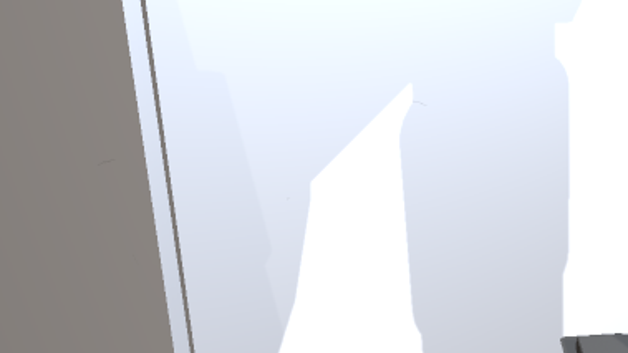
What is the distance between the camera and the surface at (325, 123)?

20.7in

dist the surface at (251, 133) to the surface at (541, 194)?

6.5in

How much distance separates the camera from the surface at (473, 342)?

24.3in

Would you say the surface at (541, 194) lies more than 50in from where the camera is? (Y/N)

N

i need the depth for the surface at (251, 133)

19.9in

